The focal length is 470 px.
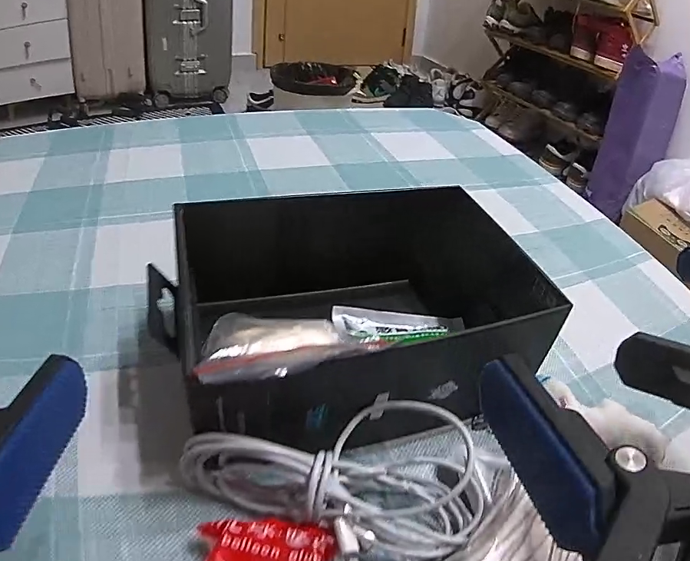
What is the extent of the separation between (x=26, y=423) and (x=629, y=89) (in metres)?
1.497

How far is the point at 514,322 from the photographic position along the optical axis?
0.196 meters

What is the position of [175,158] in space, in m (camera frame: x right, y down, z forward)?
(-0.167, -0.119, 0.434)

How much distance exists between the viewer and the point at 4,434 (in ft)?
0.222

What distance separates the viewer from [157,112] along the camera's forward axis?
1640 millimetres

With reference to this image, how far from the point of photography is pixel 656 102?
1087mm

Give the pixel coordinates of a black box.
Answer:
[364,386]

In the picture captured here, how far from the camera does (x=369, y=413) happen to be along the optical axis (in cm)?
19.9

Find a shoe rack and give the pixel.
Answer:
(572,2)

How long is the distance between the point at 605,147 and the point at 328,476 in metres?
1.440

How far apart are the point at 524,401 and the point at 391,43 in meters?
2.706

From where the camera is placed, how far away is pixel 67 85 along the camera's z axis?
1501mm

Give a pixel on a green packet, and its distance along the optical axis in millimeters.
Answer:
(394, 324), 280 millimeters

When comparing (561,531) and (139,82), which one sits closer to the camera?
(561,531)

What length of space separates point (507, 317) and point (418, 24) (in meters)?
2.603

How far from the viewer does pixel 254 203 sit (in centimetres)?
25.0

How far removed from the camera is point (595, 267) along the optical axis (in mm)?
371

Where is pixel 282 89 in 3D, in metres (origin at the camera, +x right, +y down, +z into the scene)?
(-0.163, -0.518, 1.202)

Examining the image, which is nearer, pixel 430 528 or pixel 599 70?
pixel 430 528

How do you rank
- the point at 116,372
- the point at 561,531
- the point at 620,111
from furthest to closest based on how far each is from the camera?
the point at 620,111 > the point at 116,372 > the point at 561,531
